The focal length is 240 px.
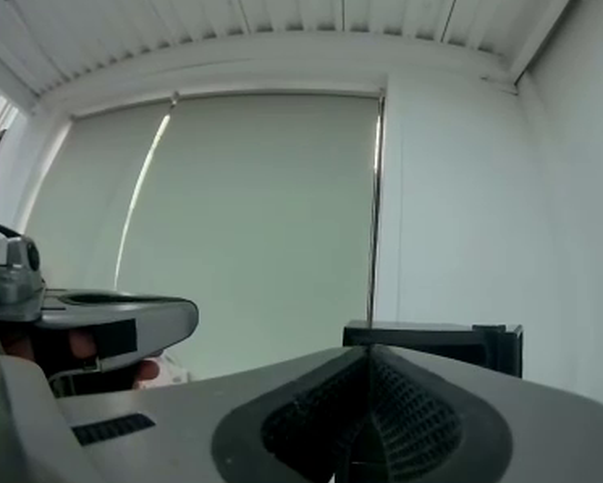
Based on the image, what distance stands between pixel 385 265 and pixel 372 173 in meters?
0.708

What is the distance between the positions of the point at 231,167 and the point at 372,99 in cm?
122.9

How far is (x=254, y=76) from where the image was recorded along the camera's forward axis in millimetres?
1863

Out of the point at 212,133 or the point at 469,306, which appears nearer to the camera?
the point at 469,306

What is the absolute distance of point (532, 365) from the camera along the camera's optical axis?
0.879 metres

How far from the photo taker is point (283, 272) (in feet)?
5.014

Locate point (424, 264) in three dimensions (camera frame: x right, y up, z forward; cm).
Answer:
(62.3, -12.6, 114.4)

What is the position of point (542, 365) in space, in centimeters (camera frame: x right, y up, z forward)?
(127.0, -75.0, 86.0)

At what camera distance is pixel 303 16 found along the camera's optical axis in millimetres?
1528

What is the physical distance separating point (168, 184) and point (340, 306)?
1580 millimetres

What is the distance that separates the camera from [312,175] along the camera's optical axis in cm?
165.0

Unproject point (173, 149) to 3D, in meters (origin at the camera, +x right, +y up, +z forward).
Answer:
(-1.104, 0.744, 1.966)

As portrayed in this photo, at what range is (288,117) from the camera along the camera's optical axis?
5.971 ft

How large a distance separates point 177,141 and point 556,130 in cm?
296.4

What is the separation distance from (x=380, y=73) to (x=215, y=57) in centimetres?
142.0

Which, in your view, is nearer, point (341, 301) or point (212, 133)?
point (341, 301)

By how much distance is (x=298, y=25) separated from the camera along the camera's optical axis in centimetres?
162.7

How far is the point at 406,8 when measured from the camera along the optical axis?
1.249 metres

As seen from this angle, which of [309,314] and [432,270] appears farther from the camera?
[309,314]

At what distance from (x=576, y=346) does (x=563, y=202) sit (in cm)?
89.7

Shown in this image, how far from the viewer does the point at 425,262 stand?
1145mm
